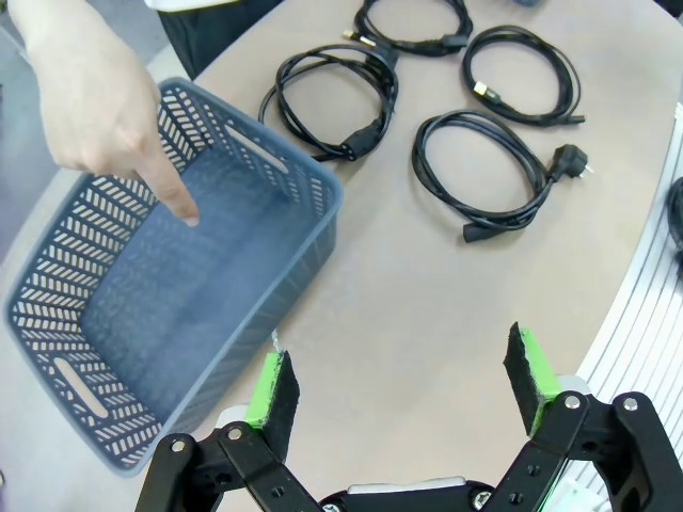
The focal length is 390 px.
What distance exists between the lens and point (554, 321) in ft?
1.243

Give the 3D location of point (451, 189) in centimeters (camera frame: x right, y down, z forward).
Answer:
(11.9, -8.1, 41.3)

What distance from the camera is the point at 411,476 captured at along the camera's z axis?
13.93 inches

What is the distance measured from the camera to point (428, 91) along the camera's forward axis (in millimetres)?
441

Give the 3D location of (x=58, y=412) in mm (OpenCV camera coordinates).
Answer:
(-375, 196, 382)

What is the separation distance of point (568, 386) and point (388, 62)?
1.413 feet

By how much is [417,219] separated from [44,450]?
581mm

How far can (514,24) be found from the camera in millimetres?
464

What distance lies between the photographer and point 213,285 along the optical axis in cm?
39.9

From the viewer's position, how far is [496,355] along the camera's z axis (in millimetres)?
375

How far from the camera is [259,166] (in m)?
0.389

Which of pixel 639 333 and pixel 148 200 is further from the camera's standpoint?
pixel 639 333

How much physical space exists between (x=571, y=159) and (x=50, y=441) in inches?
29.50

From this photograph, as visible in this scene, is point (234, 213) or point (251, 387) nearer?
point (251, 387)

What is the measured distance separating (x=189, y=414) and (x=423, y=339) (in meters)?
0.235

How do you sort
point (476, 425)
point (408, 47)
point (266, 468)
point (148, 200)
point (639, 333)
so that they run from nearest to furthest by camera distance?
point (266, 468) < point (476, 425) < point (148, 200) < point (408, 47) < point (639, 333)

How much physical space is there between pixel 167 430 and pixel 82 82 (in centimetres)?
26.2

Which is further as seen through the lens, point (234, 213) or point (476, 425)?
point (234, 213)

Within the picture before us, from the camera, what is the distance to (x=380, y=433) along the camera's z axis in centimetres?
36.5

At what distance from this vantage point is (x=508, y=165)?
41.7 cm

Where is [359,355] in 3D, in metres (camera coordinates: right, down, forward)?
(0.015, 0.093, 0.382)

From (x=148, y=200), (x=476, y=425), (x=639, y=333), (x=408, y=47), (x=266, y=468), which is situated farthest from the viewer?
(x=639, y=333)

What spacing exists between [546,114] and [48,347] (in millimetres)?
630
